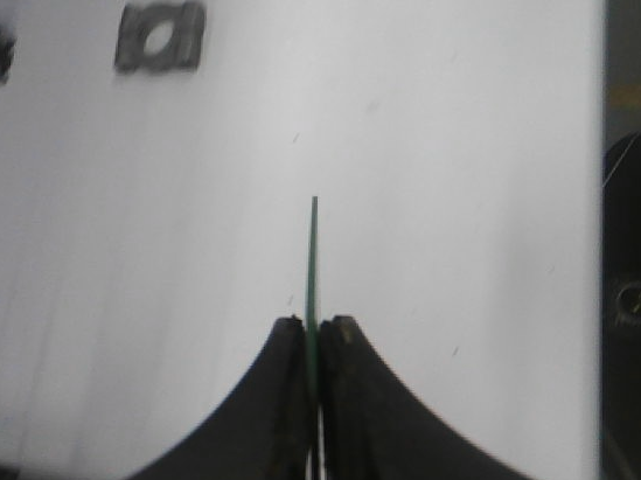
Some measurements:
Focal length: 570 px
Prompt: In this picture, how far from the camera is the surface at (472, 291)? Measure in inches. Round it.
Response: 11 in

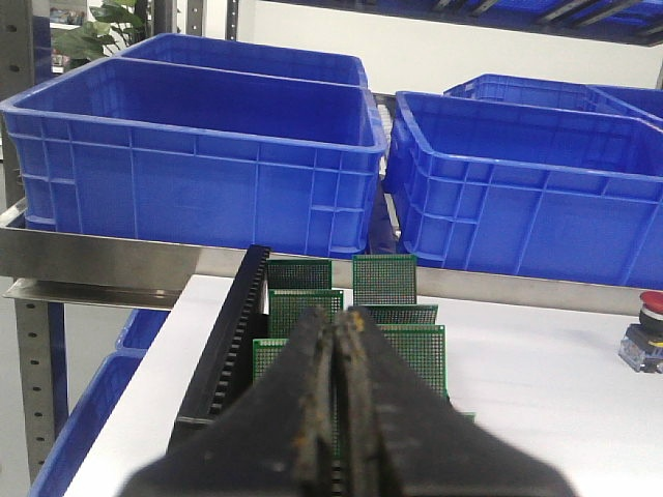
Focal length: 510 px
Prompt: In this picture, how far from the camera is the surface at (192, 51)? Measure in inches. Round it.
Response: 42 in

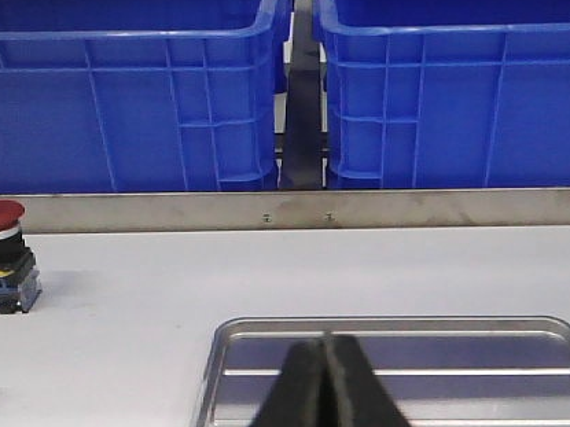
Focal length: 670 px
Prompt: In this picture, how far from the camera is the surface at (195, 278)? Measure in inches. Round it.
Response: 21 in

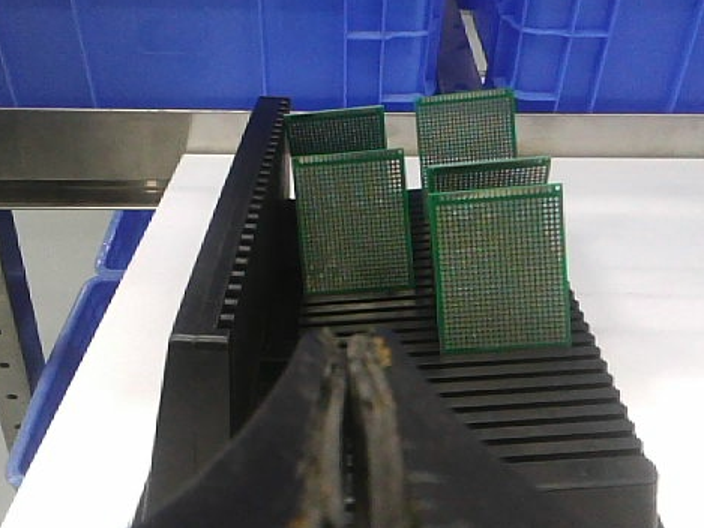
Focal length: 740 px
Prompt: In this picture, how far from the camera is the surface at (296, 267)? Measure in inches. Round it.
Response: 16 in

